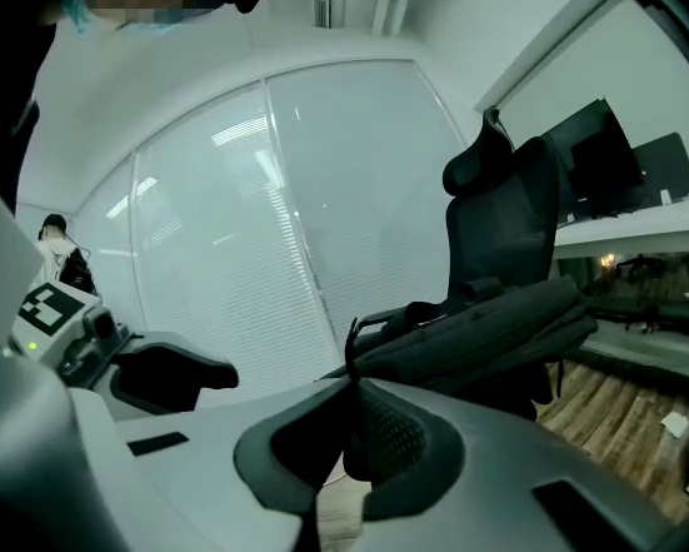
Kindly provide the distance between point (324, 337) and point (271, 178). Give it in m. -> 0.96 m
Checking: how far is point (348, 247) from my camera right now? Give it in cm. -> 102 cm
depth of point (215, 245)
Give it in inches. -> 39 in
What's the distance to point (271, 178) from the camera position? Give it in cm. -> 102 cm
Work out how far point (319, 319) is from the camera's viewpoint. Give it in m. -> 1.00 m
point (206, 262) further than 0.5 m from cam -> yes
